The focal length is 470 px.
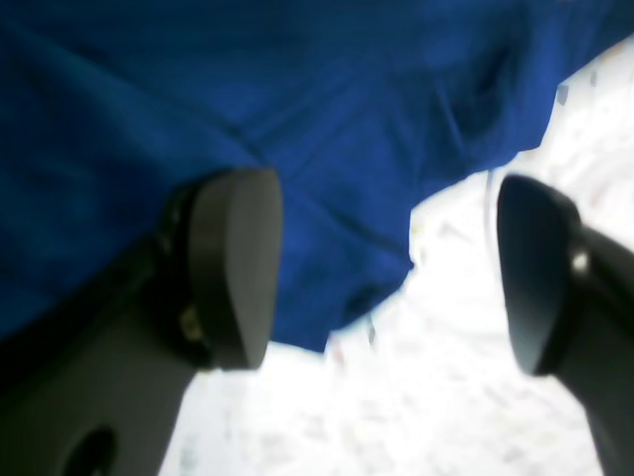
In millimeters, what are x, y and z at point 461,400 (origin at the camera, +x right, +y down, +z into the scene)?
(86, 97, 266)

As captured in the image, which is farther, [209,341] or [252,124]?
[252,124]

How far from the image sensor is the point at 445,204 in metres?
0.24

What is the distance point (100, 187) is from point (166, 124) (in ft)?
0.12

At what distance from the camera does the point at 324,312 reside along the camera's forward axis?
0.791 ft

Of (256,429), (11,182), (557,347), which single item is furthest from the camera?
(256,429)

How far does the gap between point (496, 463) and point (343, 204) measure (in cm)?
19.2

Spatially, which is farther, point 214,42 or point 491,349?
point 491,349

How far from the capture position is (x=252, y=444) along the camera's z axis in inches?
9.83

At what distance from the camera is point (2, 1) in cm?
19.2

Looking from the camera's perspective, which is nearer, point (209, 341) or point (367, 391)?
point (209, 341)

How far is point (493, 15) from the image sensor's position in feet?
0.73

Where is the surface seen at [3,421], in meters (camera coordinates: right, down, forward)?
(-0.034, 0.020, 0.056)

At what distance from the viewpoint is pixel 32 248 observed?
0.21 m

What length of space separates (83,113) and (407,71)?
14.0 centimetres

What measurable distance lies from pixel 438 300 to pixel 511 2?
15.8 centimetres

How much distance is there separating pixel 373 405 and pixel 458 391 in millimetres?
52

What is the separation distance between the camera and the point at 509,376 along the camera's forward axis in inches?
10.59

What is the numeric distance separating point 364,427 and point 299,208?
0.13 meters

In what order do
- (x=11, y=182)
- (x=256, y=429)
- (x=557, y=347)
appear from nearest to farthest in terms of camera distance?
(x=557, y=347) → (x=11, y=182) → (x=256, y=429)

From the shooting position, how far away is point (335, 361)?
24.9 cm

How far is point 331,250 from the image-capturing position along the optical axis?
0.772ft

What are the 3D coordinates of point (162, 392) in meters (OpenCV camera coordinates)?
(-0.026, 0.027, 0.086)
